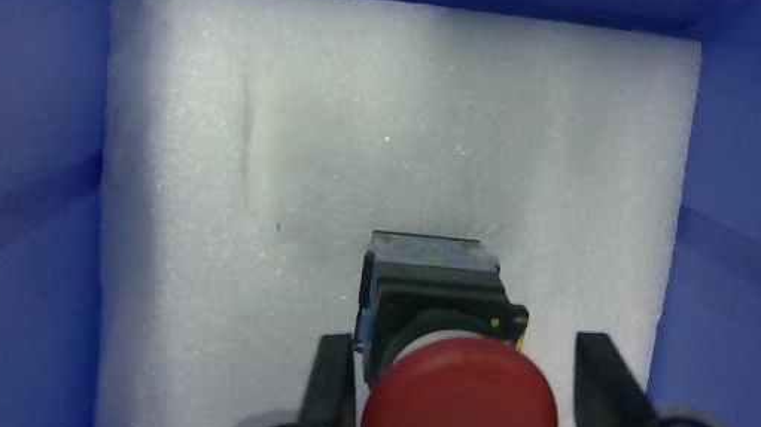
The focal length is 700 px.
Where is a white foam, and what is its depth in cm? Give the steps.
Pixel: (288, 124)
Edges: (103, 217), (671, 246)
Span in pixels = √((671 − 103)² + (246 − 217)²) = 569 px
Physical span ≈ 17.1 cm
Distance from the camera = focal length × physical span / span in pixels = 700 × 17.1 / 569 = 21.0 cm
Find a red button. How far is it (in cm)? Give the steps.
Pixel: (462, 411)
Edges: (365, 409), (556, 409)
Span in pixels = 556 − 365 = 191 px
Physical span ≈ 3.7 cm
Distance from the camera = focal length × physical span / span in pixels = 700 × 3.7 / 191 = 13.6 cm
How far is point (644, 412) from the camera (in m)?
0.12
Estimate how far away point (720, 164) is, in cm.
19.6
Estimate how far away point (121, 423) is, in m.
0.21
